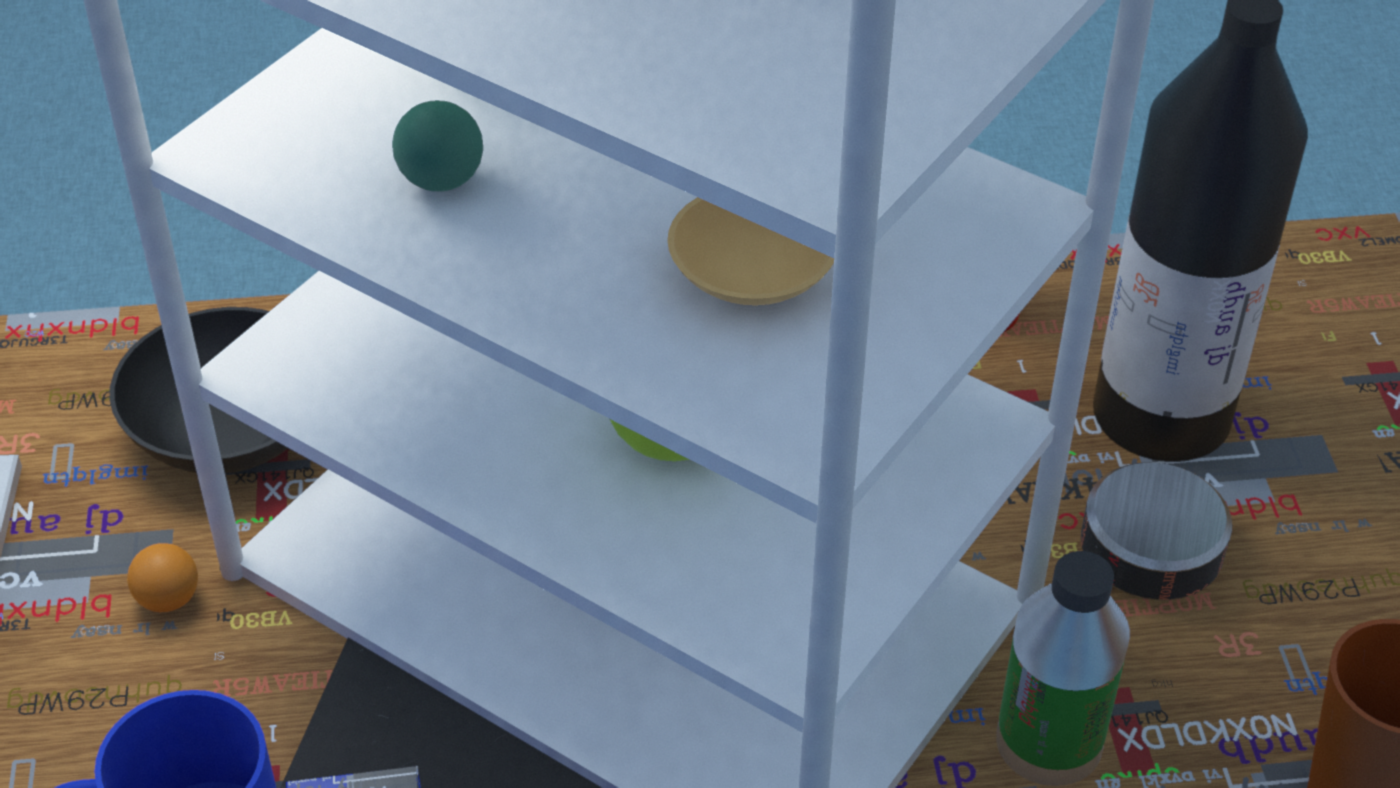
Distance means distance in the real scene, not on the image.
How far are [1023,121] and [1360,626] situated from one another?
157.9 centimetres

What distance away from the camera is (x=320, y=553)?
1.266 meters

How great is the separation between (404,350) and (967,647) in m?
0.359

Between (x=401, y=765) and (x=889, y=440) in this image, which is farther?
(x=401, y=765)

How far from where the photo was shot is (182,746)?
1.132m

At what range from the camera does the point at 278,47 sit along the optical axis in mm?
2712

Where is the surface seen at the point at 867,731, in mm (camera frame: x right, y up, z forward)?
(92, -185, 1178)

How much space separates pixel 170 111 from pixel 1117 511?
1.678 m

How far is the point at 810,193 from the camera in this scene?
0.804 m

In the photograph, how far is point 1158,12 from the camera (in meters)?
2.775

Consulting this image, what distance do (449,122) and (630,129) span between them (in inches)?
7.86

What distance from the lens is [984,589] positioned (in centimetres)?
124.9

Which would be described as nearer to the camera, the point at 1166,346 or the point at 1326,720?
the point at 1326,720

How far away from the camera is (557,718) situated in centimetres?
118.3

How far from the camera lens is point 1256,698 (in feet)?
3.969

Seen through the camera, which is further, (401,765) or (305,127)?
(401,765)

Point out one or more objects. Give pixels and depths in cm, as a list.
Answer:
- bottle (1201,242): 120.9 cm
- ball (437,145): 100.3 cm

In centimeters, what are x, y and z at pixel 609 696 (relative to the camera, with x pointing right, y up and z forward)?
(-5.0, -16.8, 119.4)
